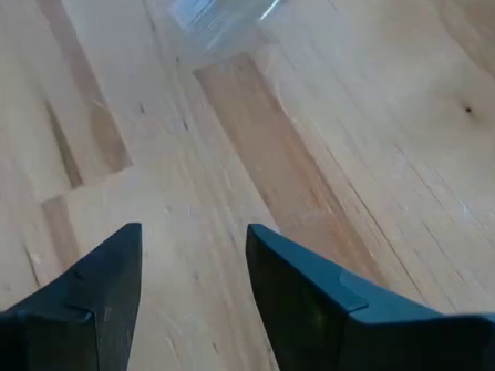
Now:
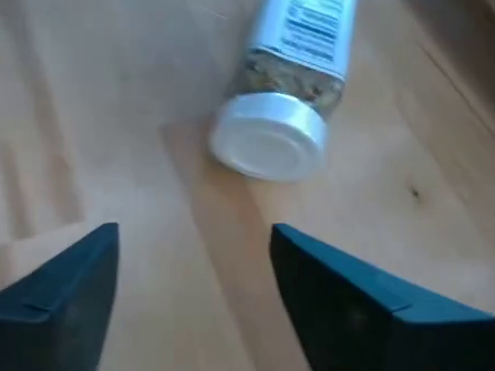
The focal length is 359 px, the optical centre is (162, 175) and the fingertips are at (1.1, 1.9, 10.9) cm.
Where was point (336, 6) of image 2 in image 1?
out of view
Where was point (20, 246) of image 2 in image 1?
[74, 198]
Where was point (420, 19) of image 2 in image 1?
out of view
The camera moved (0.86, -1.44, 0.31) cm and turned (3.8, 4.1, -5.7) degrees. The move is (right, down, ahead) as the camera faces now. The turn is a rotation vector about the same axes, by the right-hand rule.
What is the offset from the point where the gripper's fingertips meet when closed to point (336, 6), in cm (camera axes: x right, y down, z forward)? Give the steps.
Match in image 1: out of view, so can't triangulate
Depth by eye ≈ 15.6 cm
Right of the camera ≈ 7.6 cm
Down from the camera ≈ -7.5 cm
From the fingertips = (right, down, depth) - fingertips = (7.6, -7.5, 15.6) - (1.1, 1.9, 10.9) = (6.5, -9.4, 4.7) cm
Between the fingers? no
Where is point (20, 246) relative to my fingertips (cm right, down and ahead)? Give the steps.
Match in image 1: (74, 198)
Lens distortion: small
Without the rotation = (74, 198) rotated by (-3.8, -4.1, 5.7) degrees = (43, 212)
Shift in y = 212 - 246 = -34 px
Pixels from centre = 212 - 175 = 37 px
Depth = (focal length × move down - pixels from centre × move ahead) / shift = (359 × (-1.44) - 37 × 0.31) / (-34) = (-516.96 - 11.47) / (-34) = -528.43 / (-34) = 15.5 cm
Right of the camera = (x - centre x) × depth / focal length = (20 - 162) × 15.5 / 359 = -6.1 cm
Down from the camera = (y - centre y) × depth / focal length = (246 - 175) × 15.5 / 359 = 3.1 cm
From the fingertips = (right, down, depth) - fingertips = (-6.1, 3.1, 15.5) - (1.1, 1.9, 10.9) = (-7.2, 1.2, 4.6) cm
Between the fingers? no
